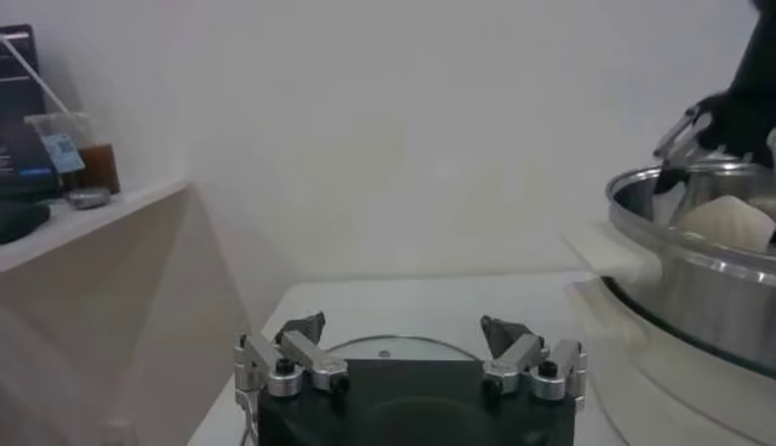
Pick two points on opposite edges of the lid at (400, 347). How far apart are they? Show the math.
Physical size ~ 16.0 cm
Edge pixels: (336, 346), (460, 348)
Size in the image = sqrt((460 - 336)**2 + (348 - 346)**2) = 124 px
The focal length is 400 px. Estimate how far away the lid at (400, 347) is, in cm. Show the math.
Depth = focal length * physical size / size in the image = 400 * 16.0 / 124 = 51.6 cm
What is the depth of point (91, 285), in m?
0.79
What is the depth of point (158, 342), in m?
0.82
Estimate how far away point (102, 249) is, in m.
0.76
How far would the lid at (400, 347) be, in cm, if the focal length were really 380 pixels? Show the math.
Depth = focal length * physical size / size in the image = 380 * 16.0 / 124 = 49.0 cm
